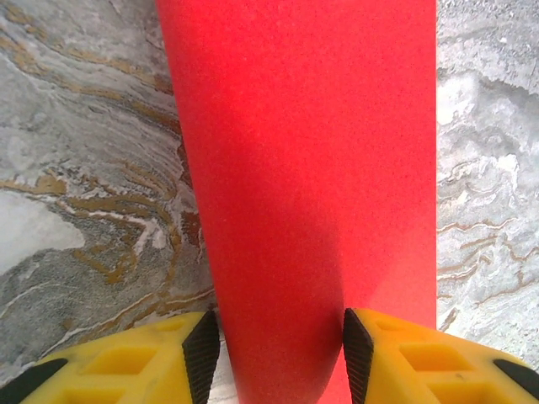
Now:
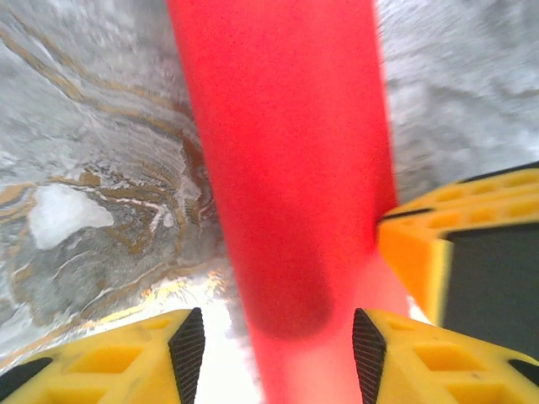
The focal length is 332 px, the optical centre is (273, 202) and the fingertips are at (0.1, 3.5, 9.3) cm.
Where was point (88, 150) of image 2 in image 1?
[48, 144]
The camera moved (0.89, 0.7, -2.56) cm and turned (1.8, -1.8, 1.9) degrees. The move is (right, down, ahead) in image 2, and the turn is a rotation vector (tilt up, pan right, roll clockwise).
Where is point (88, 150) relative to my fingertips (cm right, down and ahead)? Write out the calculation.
In image 1: (48, 144)
Lens distortion: small
With the camera's turn undone = (48, 144) rotated by (-1.8, 1.8, -1.9) degrees = (62, 163)
Shift in x = 62 - 88 = -26 px
Pixels from centre = 62 - 273 = -211 px
Depth = (focal length × move right - pixels from centre × move ahead) / shift = (332 × 0.89 - (-211) × (-2.56)) / (-26) = (295.48 - 540.16) / (-26) = -244.68 / (-26) = 9.4 cm
Right of the camera = (x - centre x) × depth / focal length = (88 - 273) × 9.4 / 332 = -5.2 cm
Down from the camera = (y - centre y) × depth / focal length = (150 - 202) × 9.4 / 332 = -1.5 cm
From the fingertips = (right, down, depth) - fingertips = (-5.2, -1.5, 9.4) - (0.1, 3.5, 9.3) = (-5.3, -5.0, 0.1) cm
Would closing now pinch that exact spot? no
